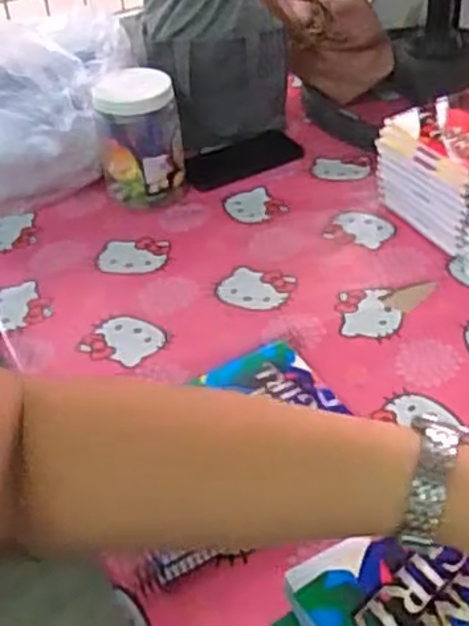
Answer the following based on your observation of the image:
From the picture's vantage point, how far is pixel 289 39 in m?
1.097

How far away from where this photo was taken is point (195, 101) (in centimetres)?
108.2

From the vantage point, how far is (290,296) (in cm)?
88.1

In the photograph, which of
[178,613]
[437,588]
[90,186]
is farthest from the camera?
[90,186]

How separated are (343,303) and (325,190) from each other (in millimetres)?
228

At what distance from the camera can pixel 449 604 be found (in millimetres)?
403

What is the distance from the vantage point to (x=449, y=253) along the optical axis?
0.919m

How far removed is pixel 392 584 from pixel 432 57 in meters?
0.943

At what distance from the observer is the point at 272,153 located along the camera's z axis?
112.9 centimetres

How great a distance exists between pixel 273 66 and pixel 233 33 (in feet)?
0.227

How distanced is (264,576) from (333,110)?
751 millimetres

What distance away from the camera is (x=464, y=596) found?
1.328 feet

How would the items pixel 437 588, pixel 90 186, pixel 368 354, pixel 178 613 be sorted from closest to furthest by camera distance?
pixel 437 588 → pixel 178 613 → pixel 368 354 → pixel 90 186

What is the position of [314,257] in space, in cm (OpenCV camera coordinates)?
(9.5, -6.6, 94.0)

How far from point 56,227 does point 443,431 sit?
0.716 metres

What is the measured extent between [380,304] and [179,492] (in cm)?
51.4

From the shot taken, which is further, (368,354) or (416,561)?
(368,354)

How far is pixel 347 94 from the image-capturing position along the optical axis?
3.877ft

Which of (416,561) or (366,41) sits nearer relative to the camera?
(416,561)

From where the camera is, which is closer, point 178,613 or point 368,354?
point 178,613

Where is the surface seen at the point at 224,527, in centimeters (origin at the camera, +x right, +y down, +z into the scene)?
(-0.4, 9.8, 38.9)

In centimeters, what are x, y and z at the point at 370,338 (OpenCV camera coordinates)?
(14.0, 2.5, 82.6)

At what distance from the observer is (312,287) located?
35.08 inches
